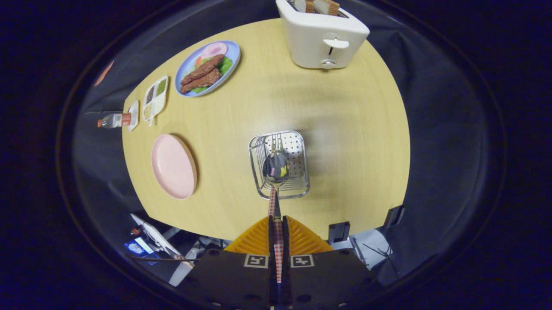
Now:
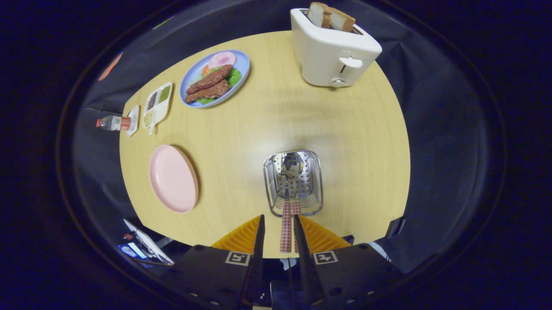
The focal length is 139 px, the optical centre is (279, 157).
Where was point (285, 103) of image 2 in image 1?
[276, 86]
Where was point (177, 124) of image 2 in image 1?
[174, 113]
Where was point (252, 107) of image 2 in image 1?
[244, 92]
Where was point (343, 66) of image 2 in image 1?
[330, 48]
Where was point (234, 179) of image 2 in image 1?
[229, 162]
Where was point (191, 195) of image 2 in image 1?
[190, 180]
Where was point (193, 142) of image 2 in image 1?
[190, 129]
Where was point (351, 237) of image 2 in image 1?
[347, 223]
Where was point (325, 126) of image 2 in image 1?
[317, 108]
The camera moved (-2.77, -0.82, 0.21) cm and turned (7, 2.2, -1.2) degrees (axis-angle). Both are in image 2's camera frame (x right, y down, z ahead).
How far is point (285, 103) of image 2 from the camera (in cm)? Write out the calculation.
Same point in image 1: (276, 86)
Lens distortion: too large to triangulate
Estimated depth ≈ 28.4 cm
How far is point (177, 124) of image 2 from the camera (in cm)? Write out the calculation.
Same point in image 1: (174, 113)
Lens distortion: too large to triangulate
Estimated depth ≈ 29.8 cm
